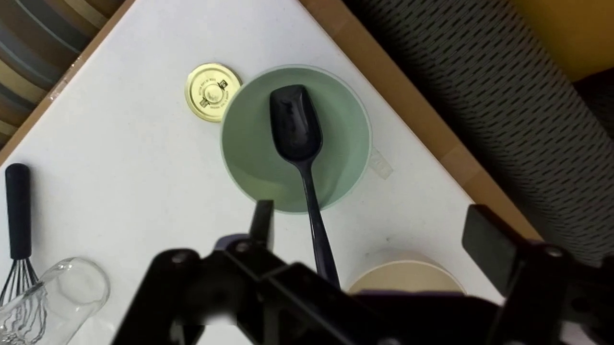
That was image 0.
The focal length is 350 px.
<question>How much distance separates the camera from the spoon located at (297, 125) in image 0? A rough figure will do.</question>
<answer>0.37 metres</answer>
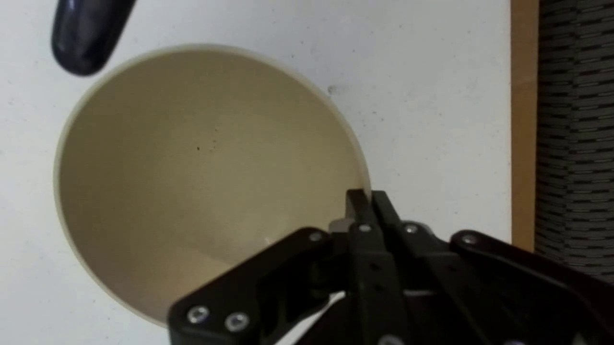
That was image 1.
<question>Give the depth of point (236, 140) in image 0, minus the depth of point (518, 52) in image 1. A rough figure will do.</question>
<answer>0.13 metres</answer>
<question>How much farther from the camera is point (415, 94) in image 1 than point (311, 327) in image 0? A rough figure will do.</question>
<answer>0.14 metres</answer>
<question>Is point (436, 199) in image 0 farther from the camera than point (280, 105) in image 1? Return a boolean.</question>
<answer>true</answer>
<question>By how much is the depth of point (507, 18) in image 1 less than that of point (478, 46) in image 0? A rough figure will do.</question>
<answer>0.23 metres</answer>
